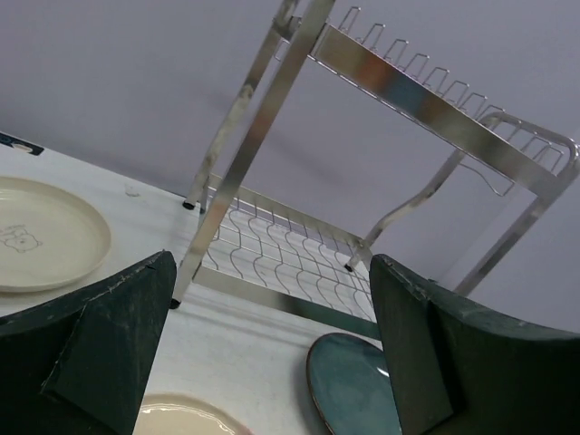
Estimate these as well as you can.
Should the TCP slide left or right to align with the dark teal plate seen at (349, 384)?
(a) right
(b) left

(a) right

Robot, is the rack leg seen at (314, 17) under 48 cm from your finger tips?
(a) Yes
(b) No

(a) Yes

